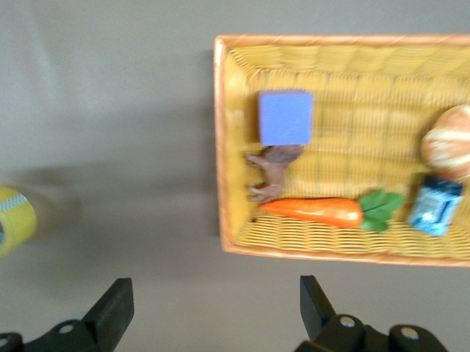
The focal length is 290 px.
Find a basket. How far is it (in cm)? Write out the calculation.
Location: (382, 88)
Edges: (342, 36), (342, 260)
Size in pixels = 260 - 36 = 224 px
True size ~ 28.5 cm
Depth = focal length * true size / size in pixels = 290 * 28.5 / 224 = 36.9 cm
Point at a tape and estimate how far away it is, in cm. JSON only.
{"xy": [18, 221], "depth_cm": 45.2}
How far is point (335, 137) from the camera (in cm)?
40.6
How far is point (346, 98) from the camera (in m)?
0.389
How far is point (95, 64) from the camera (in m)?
0.405
